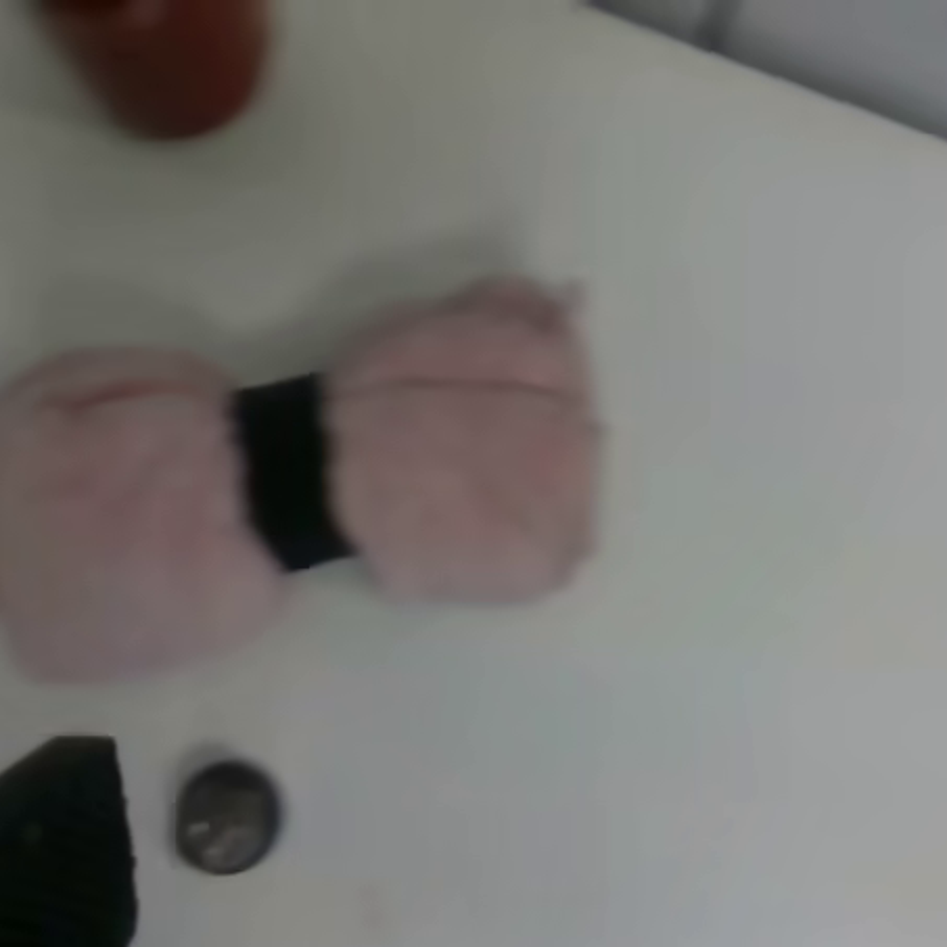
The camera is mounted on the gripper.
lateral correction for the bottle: Left
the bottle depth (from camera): 35 cm
